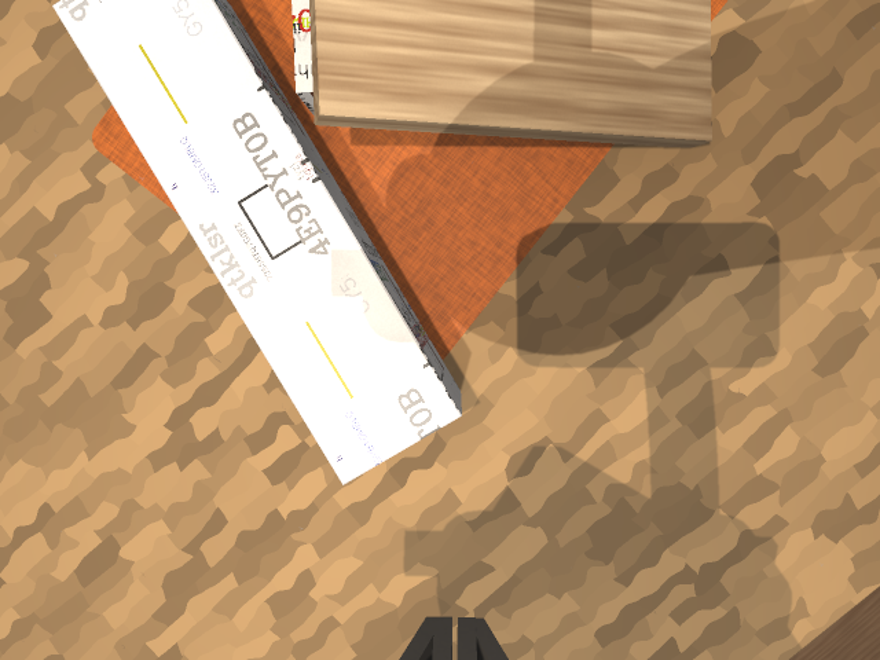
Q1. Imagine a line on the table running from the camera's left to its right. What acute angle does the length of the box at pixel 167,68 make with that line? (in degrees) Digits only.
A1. 59

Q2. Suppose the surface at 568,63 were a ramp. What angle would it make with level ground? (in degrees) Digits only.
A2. 21

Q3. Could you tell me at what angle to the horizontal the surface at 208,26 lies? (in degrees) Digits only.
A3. 0

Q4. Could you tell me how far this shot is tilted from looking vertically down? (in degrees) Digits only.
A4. 3

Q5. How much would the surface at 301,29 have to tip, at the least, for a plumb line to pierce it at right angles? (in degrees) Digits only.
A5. 0

